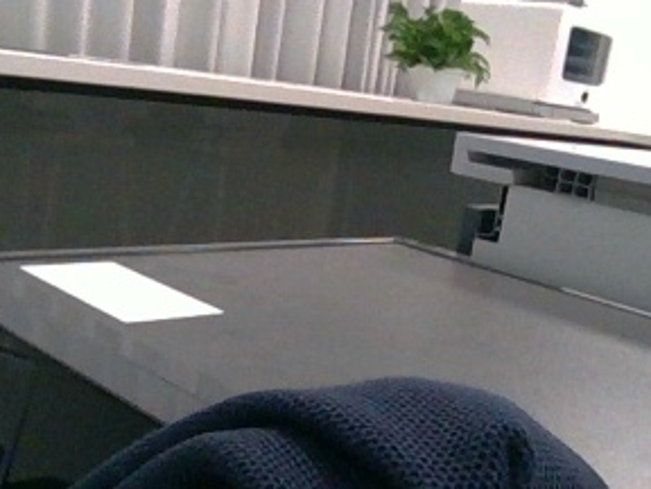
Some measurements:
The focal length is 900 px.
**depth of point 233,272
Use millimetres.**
698 millimetres

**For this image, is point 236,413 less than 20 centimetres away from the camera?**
yes

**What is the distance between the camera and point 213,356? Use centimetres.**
48.1 centimetres

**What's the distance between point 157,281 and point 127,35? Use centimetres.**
169.9 centimetres

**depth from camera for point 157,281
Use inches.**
24.7 inches

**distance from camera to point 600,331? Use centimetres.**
69.2 centimetres

